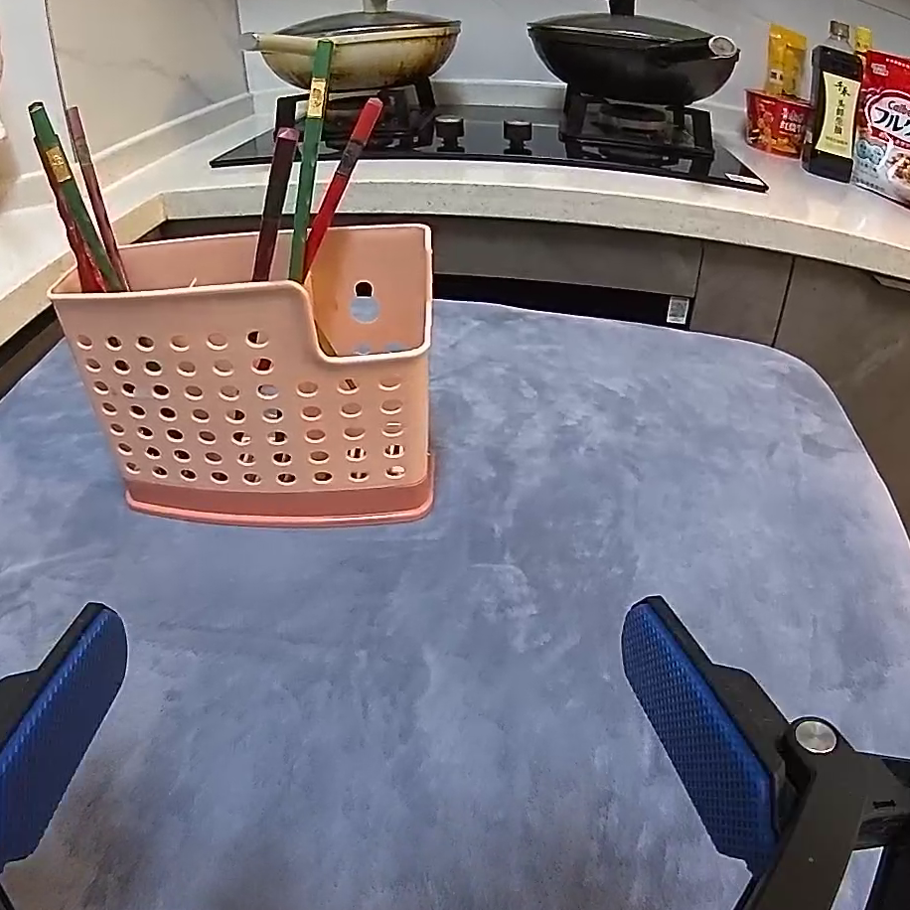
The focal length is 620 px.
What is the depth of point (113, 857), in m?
0.193
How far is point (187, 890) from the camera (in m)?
0.185
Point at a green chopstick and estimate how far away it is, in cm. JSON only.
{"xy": [324, 46], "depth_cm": 23.6}
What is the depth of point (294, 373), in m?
0.275
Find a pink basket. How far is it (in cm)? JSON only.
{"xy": [225, 413], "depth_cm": 29.4}
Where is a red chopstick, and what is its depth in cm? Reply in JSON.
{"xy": [374, 104], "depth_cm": 25.6}
